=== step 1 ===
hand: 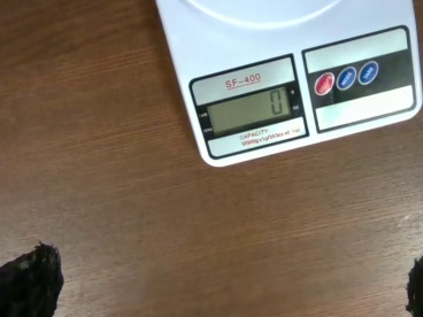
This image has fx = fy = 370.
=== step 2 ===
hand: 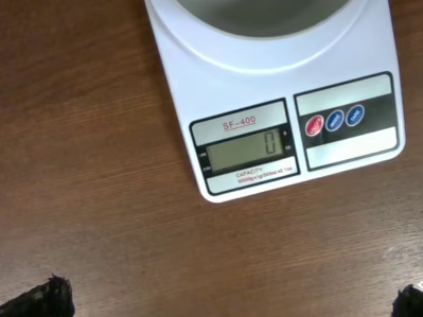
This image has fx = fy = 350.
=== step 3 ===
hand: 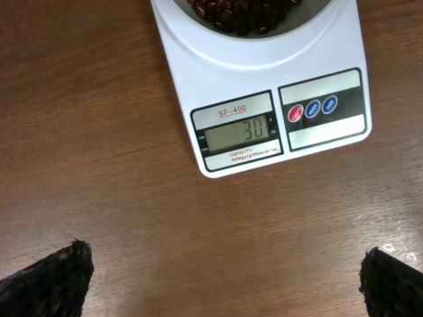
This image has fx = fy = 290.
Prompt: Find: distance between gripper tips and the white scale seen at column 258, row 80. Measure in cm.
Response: 16.8 cm.

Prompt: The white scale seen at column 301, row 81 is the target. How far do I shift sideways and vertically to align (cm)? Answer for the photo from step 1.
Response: Right by 3.9 cm, then up by 0.2 cm.

